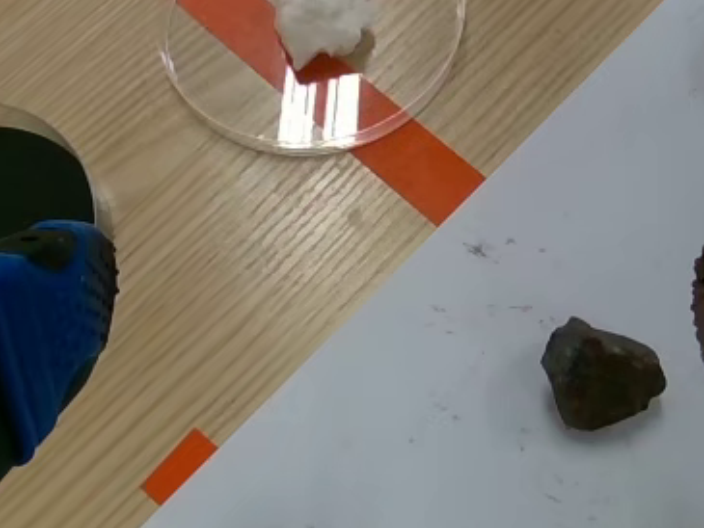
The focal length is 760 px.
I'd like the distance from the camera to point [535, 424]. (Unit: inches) Approx. 7 in.
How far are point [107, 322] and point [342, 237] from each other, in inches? Approx. 4 in.
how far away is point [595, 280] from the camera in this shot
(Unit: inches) Approx. 8 in.
